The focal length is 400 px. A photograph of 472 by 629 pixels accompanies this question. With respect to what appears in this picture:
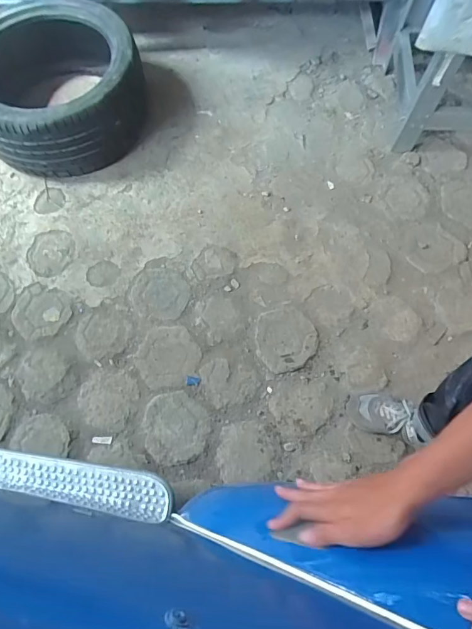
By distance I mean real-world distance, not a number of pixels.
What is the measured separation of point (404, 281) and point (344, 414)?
471 mm

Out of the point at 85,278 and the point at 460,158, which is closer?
the point at 85,278

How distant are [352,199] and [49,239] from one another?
1.03m

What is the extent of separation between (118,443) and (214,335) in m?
0.40

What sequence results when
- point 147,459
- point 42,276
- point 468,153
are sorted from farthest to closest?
point 468,153, point 42,276, point 147,459

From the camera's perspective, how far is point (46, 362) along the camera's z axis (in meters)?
1.15

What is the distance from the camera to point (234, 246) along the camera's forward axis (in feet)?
4.33

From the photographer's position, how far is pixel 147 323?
47.88 inches

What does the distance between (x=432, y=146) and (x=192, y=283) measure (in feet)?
3.21

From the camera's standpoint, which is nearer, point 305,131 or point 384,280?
point 384,280

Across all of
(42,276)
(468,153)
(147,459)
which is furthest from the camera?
(468,153)

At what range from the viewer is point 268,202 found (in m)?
1.40

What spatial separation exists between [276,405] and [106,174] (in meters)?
0.98

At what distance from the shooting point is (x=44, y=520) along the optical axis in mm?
611

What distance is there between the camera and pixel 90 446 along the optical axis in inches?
42.37

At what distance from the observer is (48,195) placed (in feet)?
4.39

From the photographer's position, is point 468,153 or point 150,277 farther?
point 468,153

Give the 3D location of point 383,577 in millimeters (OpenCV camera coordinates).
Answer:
(164, 294, 473)

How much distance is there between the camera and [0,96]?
5.126ft

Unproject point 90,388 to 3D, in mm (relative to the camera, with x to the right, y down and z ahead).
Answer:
(-413, 209, 1132)

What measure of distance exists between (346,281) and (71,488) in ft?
3.10

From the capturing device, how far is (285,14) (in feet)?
5.32

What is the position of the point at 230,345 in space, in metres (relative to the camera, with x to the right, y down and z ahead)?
(-0.019, 0.090, 1.207)
